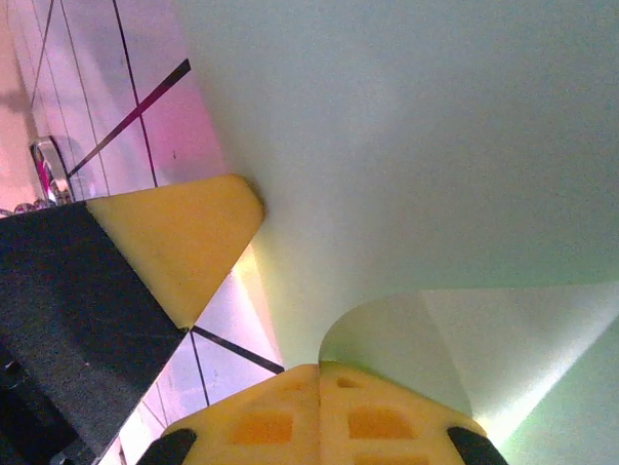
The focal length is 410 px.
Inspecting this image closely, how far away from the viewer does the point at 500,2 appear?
0.053m

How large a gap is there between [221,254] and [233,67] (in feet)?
0.167

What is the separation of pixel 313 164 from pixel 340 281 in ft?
0.090

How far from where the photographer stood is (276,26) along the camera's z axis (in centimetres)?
9.1

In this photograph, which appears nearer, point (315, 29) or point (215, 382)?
point (315, 29)

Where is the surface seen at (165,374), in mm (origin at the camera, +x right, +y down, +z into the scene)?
(-90, 89, 252)

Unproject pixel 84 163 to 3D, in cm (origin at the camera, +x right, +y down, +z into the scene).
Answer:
(-17.0, -5.2, 30.4)

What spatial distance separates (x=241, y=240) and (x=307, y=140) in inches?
1.19

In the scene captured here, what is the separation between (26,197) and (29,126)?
0.096m

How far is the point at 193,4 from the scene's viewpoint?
11.8 cm

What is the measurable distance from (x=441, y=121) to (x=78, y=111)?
0.287m

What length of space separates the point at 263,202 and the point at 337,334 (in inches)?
1.60

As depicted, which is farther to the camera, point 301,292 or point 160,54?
point 160,54

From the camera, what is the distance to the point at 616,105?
46 millimetres

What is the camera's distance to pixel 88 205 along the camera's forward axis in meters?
0.082

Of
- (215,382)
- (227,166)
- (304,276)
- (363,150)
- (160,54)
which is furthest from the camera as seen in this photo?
(215,382)

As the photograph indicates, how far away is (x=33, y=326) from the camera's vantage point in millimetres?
82

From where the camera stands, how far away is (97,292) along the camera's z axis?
0.084 m

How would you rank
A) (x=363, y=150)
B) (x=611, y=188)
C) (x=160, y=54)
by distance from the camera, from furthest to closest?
1. (x=160, y=54)
2. (x=363, y=150)
3. (x=611, y=188)

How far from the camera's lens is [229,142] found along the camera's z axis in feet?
0.392

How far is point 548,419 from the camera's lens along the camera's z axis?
2.40 inches

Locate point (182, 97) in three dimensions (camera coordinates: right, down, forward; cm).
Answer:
(-4.3, -4.6, 13.8)

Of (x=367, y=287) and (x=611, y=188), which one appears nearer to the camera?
(x=611, y=188)
